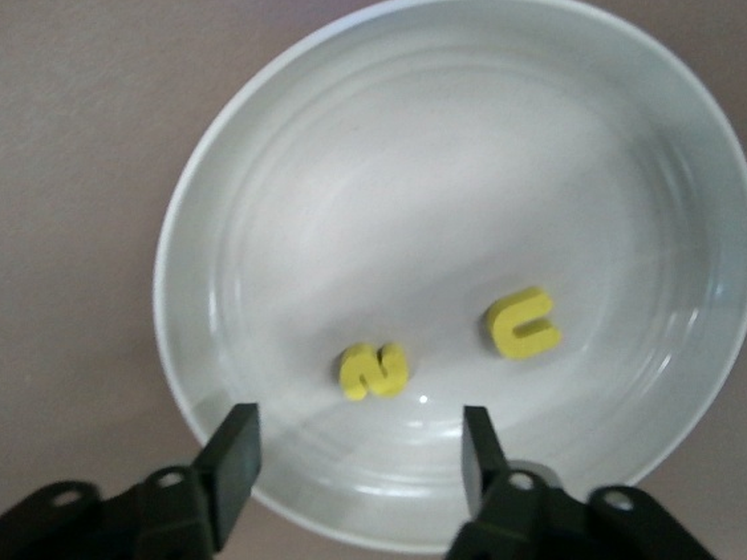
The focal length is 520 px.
the beige plate at (235, 189) est. width - 19.2 centimeters
the beige plate at (235, 189) range from camera - 16.1 centimeters
